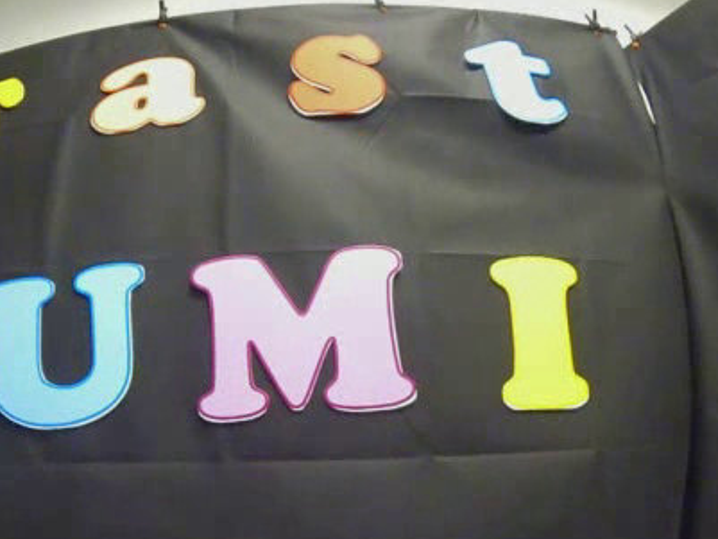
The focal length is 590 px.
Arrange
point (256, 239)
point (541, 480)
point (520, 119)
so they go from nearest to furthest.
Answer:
point (541, 480) → point (256, 239) → point (520, 119)

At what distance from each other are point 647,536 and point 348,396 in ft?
2.152

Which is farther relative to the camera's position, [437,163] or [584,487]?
[437,163]

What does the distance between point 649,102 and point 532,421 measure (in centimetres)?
92.8

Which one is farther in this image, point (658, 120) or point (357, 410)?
point (658, 120)

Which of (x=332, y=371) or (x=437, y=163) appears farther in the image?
(x=437, y=163)

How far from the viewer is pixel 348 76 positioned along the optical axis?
1251mm

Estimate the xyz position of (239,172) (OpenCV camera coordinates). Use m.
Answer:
(-0.226, -0.225, 1.127)

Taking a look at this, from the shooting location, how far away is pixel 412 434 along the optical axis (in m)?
0.933

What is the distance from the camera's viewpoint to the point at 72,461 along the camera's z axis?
2.822ft

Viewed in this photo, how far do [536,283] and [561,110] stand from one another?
0.501m

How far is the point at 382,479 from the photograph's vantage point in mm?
897

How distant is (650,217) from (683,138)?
240mm

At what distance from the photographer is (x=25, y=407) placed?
89.0 cm

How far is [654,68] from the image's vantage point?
1.244 meters

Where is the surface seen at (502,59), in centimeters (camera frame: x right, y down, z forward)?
(33.3, -59.0, 129.2)

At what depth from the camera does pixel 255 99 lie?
121.3cm

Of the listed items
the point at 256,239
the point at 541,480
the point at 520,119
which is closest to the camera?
the point at 541,480

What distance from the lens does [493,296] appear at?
3.442 feet

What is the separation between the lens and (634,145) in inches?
47.64

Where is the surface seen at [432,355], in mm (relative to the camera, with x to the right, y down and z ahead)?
(126, 165, 992)

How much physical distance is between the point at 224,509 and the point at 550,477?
569 mm

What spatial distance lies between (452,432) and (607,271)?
1.600 ft
